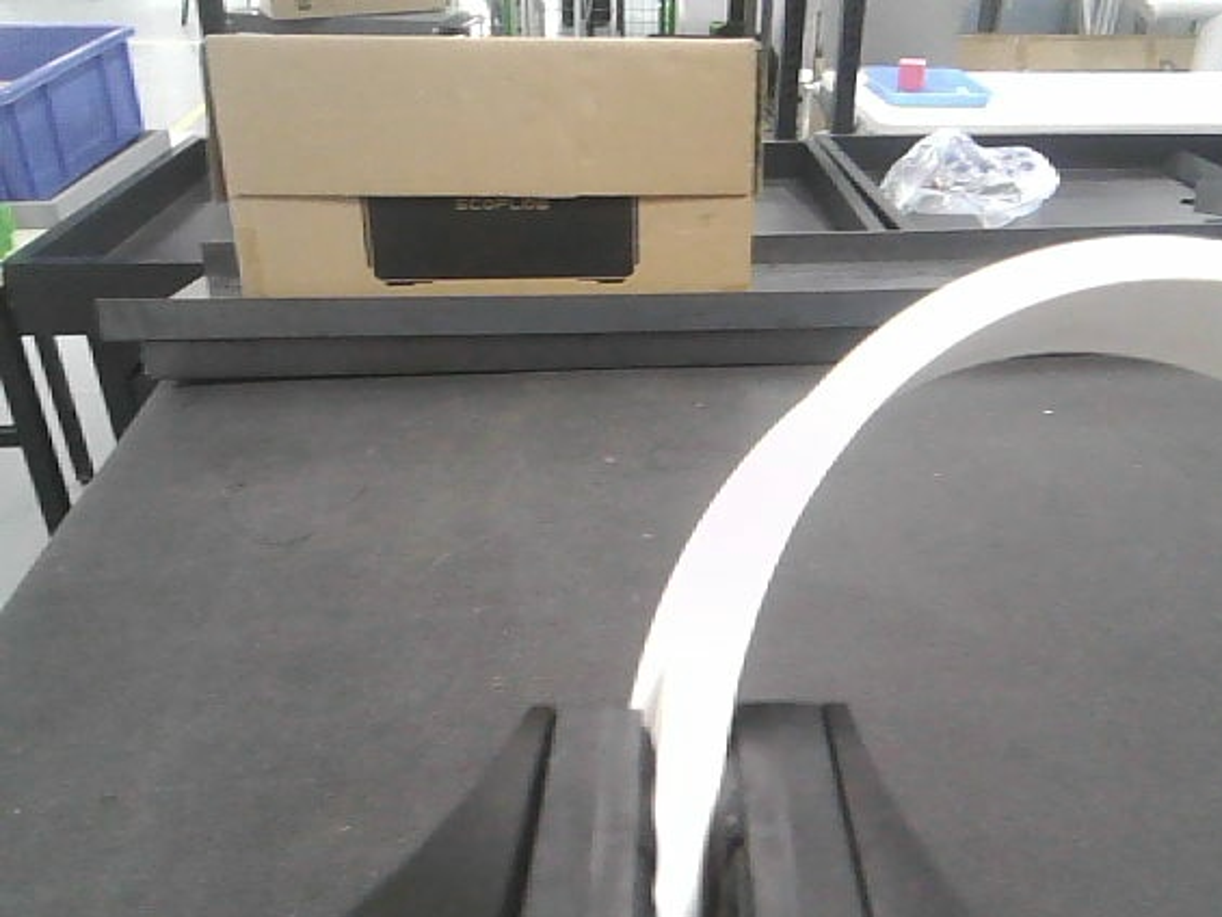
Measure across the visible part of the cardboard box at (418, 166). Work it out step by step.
True span ≈ 46.7 cm
Edges: (226, 166), (753, 166)
Span in the image = 753 − 226 = 527 px
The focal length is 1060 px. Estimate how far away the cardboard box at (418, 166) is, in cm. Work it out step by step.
Distance from the camera = focal length × true span / span in the image = 1060 × 46.7 / 527 = 93.9 cm
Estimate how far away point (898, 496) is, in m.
0.765
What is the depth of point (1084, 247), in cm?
14.8
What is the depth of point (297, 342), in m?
0.994
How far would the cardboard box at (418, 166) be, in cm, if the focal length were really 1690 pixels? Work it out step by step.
Distance from the camera = focal length × true span / span in the image = 1690 × 46.7 / 527 = 149.8 cm
